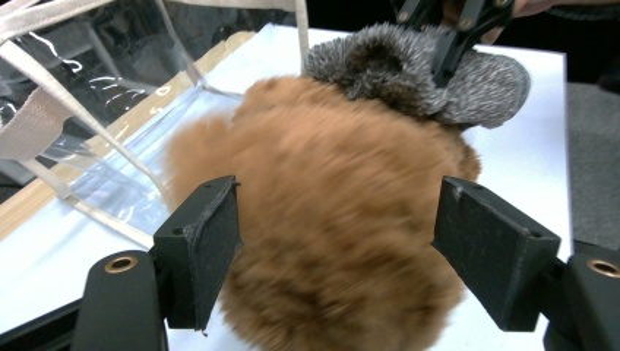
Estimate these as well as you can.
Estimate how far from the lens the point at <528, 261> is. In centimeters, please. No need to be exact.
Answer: 7 cm
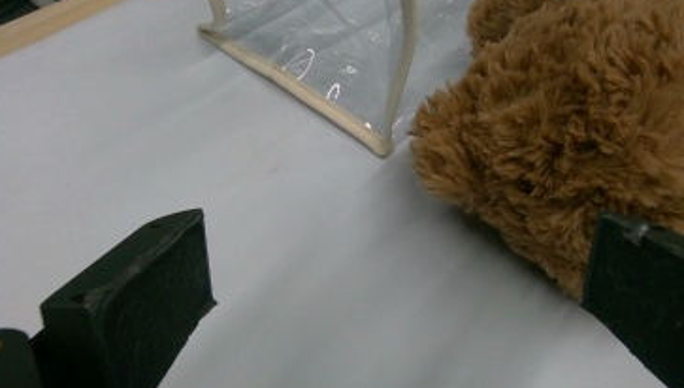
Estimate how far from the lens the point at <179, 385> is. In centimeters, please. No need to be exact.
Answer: 19 cm
